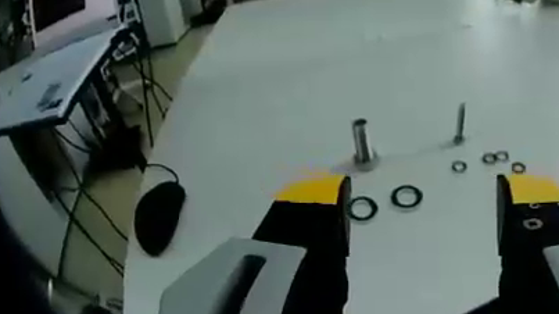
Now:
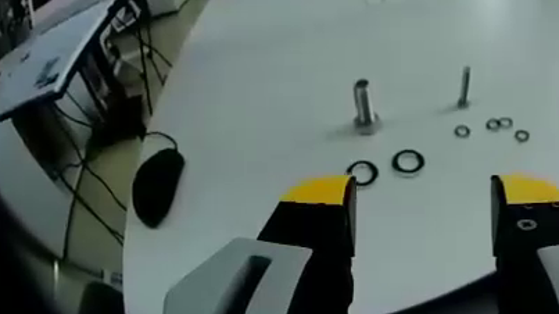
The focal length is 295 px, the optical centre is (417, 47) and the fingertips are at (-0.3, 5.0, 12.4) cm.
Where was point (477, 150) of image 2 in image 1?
[474, 184]
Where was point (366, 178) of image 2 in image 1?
[366, 213]
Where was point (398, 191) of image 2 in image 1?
[397, 225]
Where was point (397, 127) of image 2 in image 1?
[395, 163]
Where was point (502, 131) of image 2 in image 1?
[499, 164]
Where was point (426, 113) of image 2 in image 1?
[423, 149]
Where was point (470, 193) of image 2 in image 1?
[469, 226]
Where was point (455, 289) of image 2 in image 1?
out of view
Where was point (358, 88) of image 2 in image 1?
[356, 126]
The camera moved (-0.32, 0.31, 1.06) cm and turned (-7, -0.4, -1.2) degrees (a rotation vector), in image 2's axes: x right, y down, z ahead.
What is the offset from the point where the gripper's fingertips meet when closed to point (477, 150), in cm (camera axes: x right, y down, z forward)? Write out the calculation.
Match in image 1: (474, 184)
Lens distortion: too large to triangulate
Depth by eye ≈ 32.3 cm
Right of the camera ≈ 7.0 cm
Down from the camera ≈ 12.0 cm
From the fingertips = (right, down, depth) − fingertips = (7.0, 12.0, 32.3) − (-0.3, 5.0, 12.4) = (7.3, 7.0, 19.9) cm
Between the fingers? no
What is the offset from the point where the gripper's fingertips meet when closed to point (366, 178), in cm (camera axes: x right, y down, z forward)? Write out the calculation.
Match in image 1: (366, 213)
Lens distortion: too large to triangulate
Depth by eye ≈ 28.8 cm
Right of the camera ≈ -5.4 cm
Down from the camera ≈ 13.9 cm
From the fingertips = (right, down, depth) − fingertips = (-5.4, 13.9, 28.8) − (-0.3, 5.0, 12.4) = (-5.1, 8.9, 16.4) cm
Between the fingers? no
